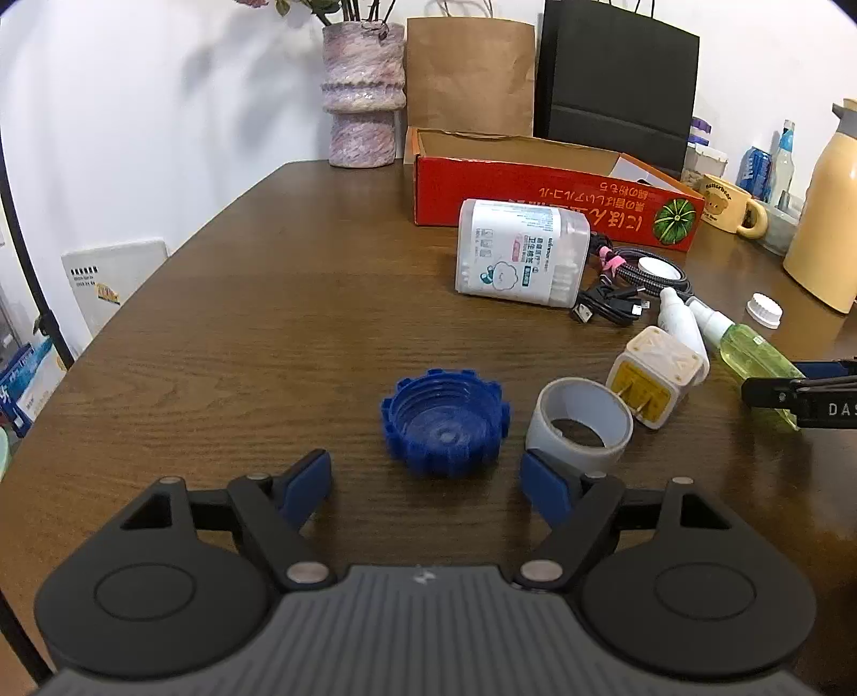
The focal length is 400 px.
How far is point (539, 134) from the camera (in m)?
0.559
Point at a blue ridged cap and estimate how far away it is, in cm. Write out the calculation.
Pixel: (445, 421)
Endpoints: (381, 421), (509, 425)
Apparent size = sqrt((509 - 381)^2 + (425 - 421)^2) = 128 px
Actual size ≈ 5.4 cm
Depth = focal length * actual size / apparent size = 400 * 5.4 / 128 = 16.9 cm
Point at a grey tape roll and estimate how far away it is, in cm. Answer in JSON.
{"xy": [579, 426], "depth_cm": 18.6}
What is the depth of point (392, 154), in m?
0.586
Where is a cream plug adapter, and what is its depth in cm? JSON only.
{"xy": [656, 375], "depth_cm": 17.2}
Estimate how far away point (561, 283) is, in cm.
25.0
